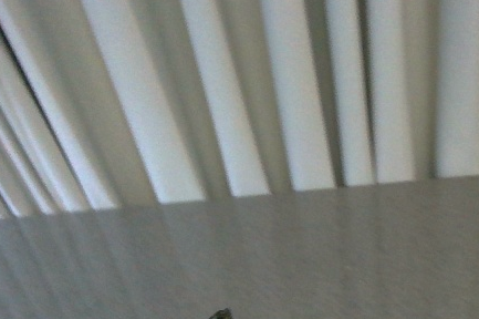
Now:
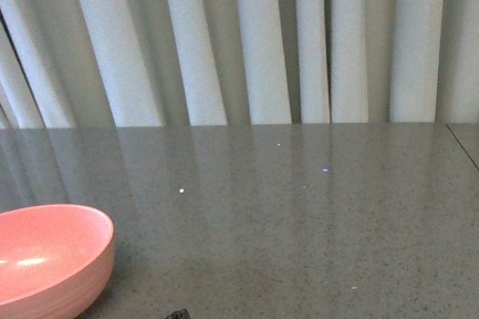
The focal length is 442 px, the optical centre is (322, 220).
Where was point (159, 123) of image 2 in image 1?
[202, 197]
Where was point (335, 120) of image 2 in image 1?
[381, 181]
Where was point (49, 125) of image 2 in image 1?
[95, 206]
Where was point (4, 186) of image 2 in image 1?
[65, 296]
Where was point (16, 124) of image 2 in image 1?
[63, 207]
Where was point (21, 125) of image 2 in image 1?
[68, 208]
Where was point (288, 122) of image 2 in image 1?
[331, 186]
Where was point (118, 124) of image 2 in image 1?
[162, 202]
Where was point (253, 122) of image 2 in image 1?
[296, 188]
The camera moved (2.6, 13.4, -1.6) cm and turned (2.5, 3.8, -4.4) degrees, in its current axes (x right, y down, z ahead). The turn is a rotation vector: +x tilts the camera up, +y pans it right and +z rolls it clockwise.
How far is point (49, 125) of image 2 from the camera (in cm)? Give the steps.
In image 1: (95, 206)
Lens distortion: small
Corrected for the turn = (95, 206) rotated by (-2.5, -3.8, 4.4) degrees = (58, 206)
Parallax in y = 206 - 125 = 81 px
Pixels from centre = 206 - 220 = -14 px
Depth = (focal length * move down - pixels from centre * move ahead) / parallax = (442 * 13.4 - (-14) * (-1.6)) / 81 = (5922.8 - 22.4) / 81 = 5900.4 / 81 = 72.8 cm
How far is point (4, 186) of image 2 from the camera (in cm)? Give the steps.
In image 1: (65, 296)
Lens distortion: small
Corrected for the turn = (65, 296) rotated by (-2.5, -3.8, 4.4) degrees = (16, 298)
Parallax in y = 298 - 186 = 112 px
Pixels from centre = 298 - 220 = 78 px
Depth = (focal length * move down - pixels from centre * move ahead) / parallax = (442 * 13.4 - 78 * (-1.6)) / 112 = (5922.8 - (-124.8)) / 112 = 6047.6 / 112 = 54.0 cm
